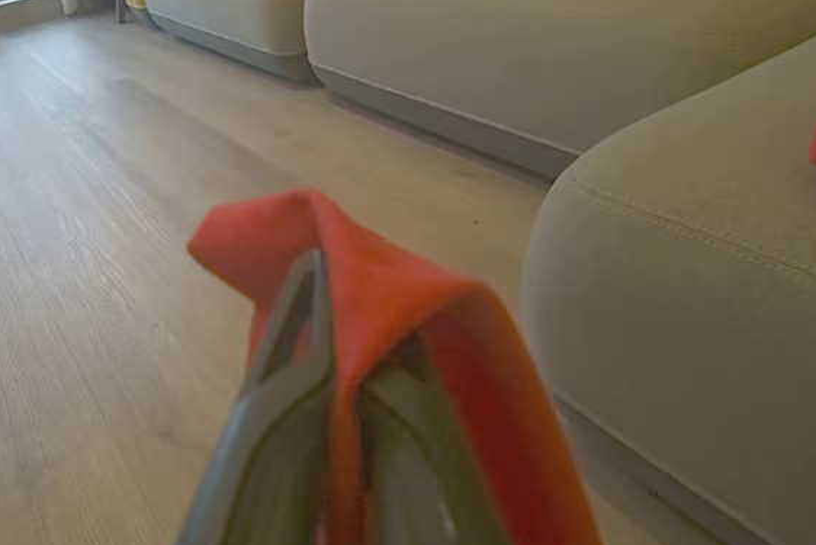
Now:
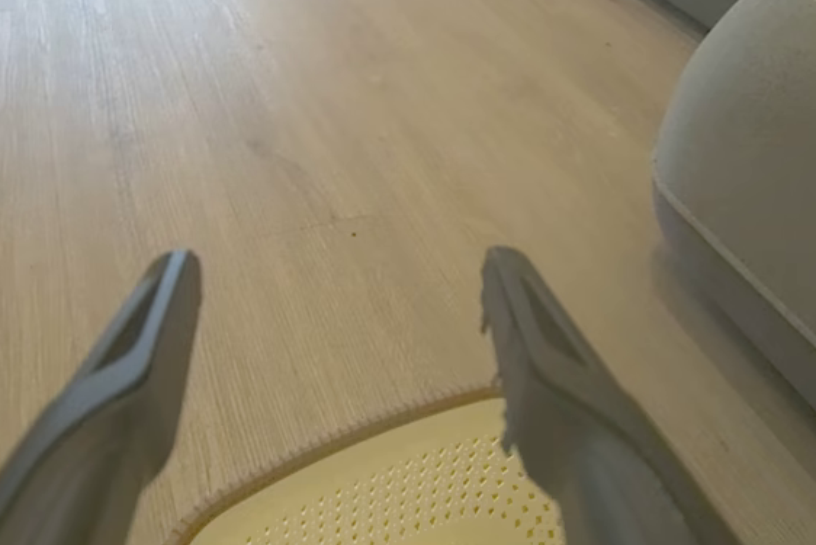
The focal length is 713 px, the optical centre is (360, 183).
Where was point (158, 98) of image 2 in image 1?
[65, 412]
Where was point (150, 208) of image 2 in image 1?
[71, 543]
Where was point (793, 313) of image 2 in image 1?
[688, 479]
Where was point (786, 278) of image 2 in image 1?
[670, 447]
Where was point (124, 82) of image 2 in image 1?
[28, 404]
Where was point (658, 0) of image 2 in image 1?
[514, 165]
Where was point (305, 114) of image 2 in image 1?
[211, 385]
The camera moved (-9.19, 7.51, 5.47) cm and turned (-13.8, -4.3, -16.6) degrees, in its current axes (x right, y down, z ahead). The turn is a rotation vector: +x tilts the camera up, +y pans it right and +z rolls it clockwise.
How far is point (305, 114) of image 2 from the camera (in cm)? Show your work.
Match in image 1: (211, 385)
Lens distortion: small
With the camera's turn undone = (211, 385) rotated by (13.8, 4.3, 16.6) degrees = (244, 168)
Shift in x = 244 - 305 = -61 px
Pixels from centre = 244 - 360 = -116 px
Depth = (focal length * move right - pixels from centre * move ahead) / shift = (713 * (-9.19) - (-116) * 5.47) / (-61) = (-6552.47 - (-634.52)) / (-61) = -5917.95 / (-61) = 97.0 cm
